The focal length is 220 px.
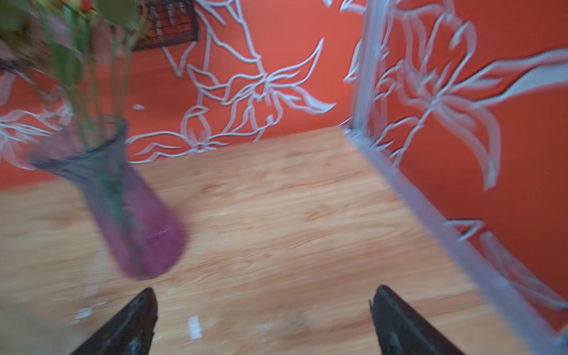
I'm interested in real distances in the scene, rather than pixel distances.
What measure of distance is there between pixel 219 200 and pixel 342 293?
0.910ft

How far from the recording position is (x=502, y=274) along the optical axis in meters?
0.368

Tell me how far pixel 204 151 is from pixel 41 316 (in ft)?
1.419

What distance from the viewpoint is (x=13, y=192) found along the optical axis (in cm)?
51.5

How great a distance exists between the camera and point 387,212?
0.419 metres

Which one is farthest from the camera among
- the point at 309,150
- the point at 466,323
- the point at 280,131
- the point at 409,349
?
the point at 280,131

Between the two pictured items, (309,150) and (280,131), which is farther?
(280,131)

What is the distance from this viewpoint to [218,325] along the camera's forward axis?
0.967ft

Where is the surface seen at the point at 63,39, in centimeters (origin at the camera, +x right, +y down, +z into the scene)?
(-21.7, -12.7, 19.8)

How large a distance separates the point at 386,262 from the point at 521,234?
0.578ft

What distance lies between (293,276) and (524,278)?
31.6 centimetres

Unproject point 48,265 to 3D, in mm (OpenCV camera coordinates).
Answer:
(-413, 144, 364)

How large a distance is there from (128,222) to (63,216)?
12.37 inches

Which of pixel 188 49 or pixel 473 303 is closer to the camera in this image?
pixel 473 303

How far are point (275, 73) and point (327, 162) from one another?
0.802 feet

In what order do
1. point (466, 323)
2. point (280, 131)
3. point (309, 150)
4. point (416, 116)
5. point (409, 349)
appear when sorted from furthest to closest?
1. point (280, 131)
2. point (309, 150)
3. point (416, 116)
4. point (466, 323)
5. point (409, 349)

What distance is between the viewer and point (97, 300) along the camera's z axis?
1.048 feet

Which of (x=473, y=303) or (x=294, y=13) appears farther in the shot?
(x=294, y=13)

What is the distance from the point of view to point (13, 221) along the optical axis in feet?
1.456

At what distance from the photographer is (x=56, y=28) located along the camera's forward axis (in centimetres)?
19.4

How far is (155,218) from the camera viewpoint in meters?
0.316

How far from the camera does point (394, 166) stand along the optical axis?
1.877ft

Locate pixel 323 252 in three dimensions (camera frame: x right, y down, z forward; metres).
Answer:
(0.062, 0.111, 0.367)
